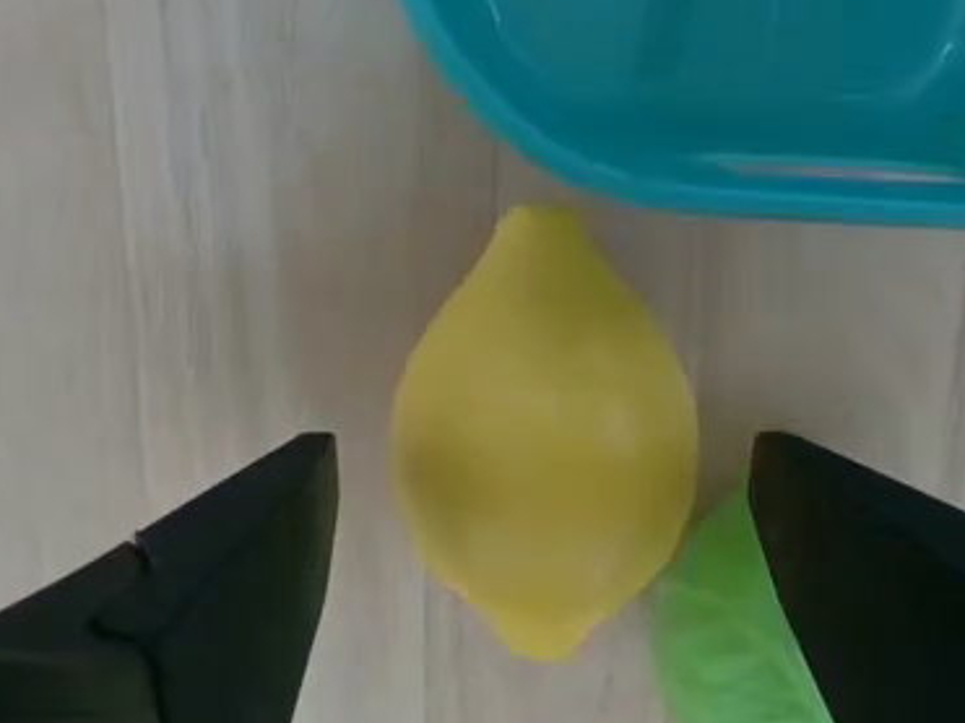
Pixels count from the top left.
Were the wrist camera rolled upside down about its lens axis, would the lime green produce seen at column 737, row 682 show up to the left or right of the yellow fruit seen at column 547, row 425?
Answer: Left
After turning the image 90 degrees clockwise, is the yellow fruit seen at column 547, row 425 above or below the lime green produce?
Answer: Above
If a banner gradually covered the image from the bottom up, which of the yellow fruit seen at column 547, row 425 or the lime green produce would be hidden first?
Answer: The lime green produce
